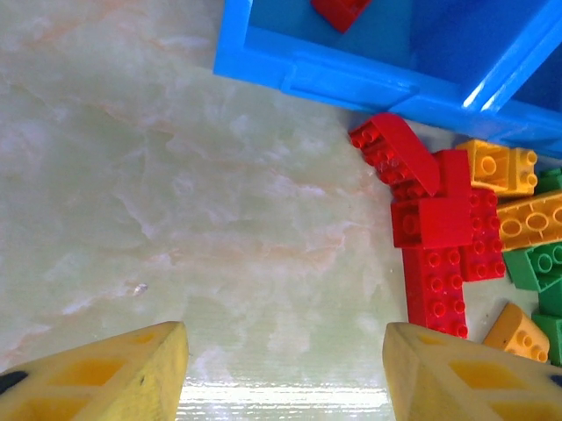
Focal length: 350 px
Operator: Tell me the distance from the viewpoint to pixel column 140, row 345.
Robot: Roughly 7.5 cm.
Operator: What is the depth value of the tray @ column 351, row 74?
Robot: Estimated at 18.4 cm.
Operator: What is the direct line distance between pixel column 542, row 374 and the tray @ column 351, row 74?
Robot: Straight line: 15.9 cm.
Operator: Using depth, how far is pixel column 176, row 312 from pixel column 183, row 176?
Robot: I get 8.1 cm.
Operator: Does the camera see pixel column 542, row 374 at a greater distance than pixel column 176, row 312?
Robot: no
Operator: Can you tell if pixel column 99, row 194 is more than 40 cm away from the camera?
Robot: no
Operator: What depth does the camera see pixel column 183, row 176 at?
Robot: About 20.9 cm.
